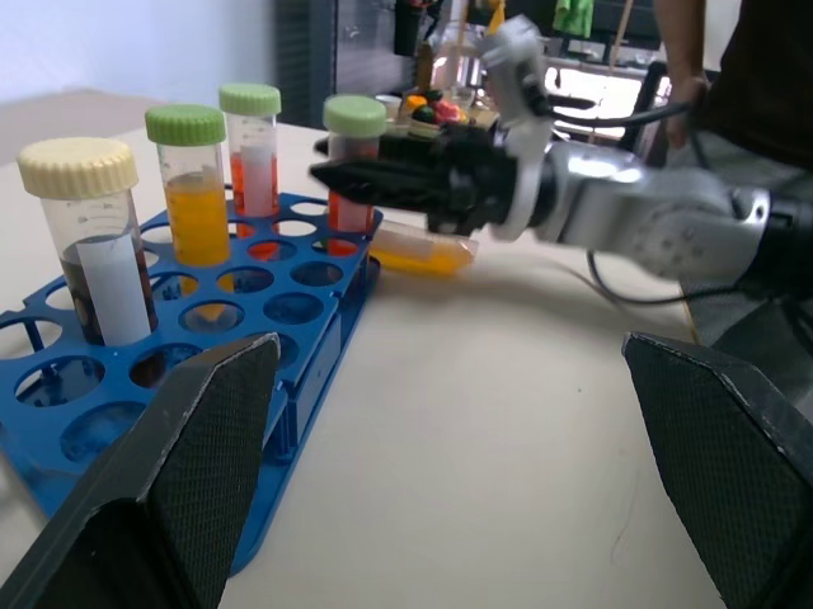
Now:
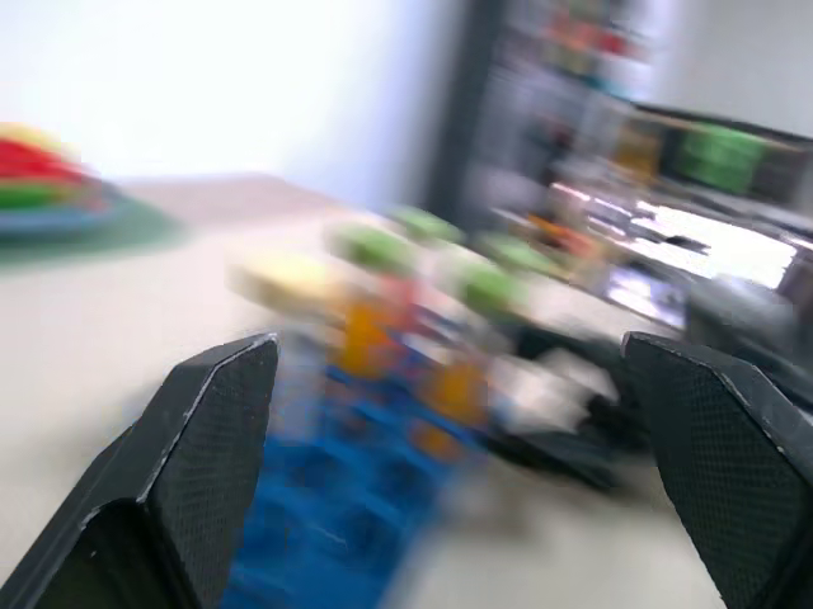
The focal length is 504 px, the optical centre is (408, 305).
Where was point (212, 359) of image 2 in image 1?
on the gripper
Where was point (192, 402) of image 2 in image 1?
on the gripper
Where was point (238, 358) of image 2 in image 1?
on the gripper
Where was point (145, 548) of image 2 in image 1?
on the gripper
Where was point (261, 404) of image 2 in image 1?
on the gripper
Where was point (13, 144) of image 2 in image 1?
out of view
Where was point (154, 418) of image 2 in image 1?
on the gripper
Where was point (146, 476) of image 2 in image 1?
on the gripper
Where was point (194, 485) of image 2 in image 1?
on the gripper
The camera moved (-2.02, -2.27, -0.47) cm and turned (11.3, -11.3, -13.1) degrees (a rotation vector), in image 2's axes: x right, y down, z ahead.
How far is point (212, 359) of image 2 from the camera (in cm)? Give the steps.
Match in image 1: it moves with the camera, so can't triangulate
Depth ≈ 7.8 cm
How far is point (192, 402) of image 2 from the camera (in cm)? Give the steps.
Match in image 1: it moves with the camera, so can't triangulate
Depth ≈ 6.7 cm
